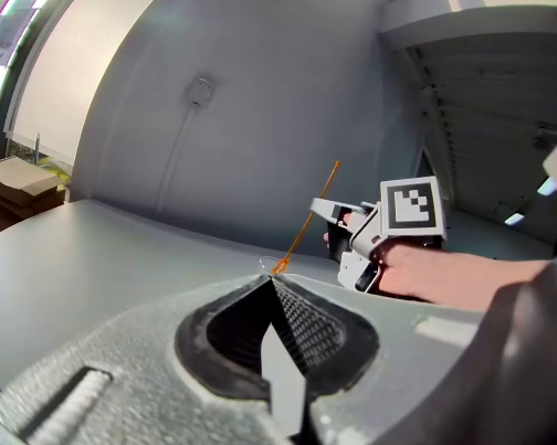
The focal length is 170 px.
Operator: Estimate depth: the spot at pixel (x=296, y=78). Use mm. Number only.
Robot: 591
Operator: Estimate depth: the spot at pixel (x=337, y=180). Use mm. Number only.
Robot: 931
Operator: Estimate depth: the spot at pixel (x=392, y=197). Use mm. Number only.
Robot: 166
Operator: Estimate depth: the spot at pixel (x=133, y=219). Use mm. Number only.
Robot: 468
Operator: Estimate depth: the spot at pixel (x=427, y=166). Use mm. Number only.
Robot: 2091
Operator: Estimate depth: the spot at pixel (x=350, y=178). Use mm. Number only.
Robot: 982
